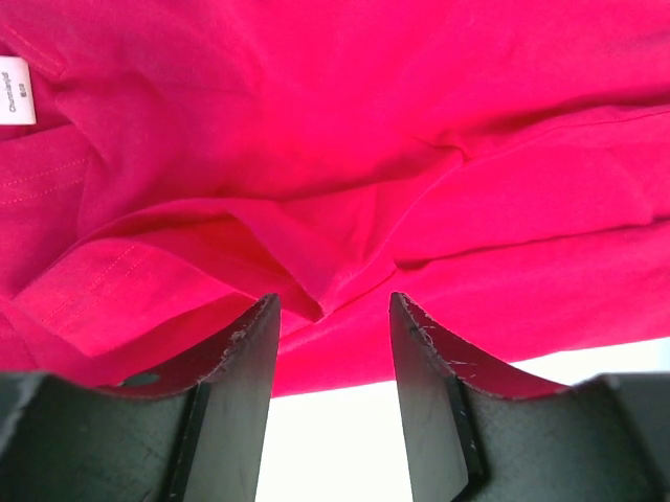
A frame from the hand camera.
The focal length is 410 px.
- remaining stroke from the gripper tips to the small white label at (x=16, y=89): 70 mm.
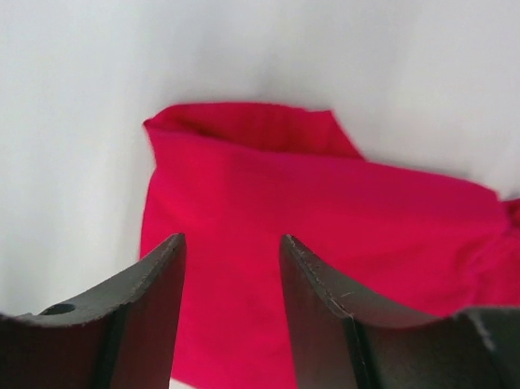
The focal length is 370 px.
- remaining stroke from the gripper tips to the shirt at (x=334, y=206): 70 mm.
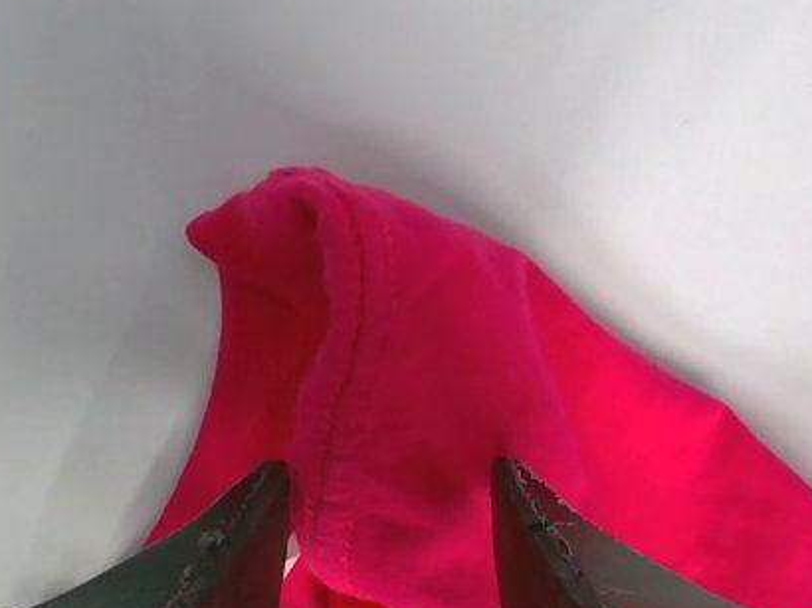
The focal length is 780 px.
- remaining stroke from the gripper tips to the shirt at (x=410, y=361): 14 mm.
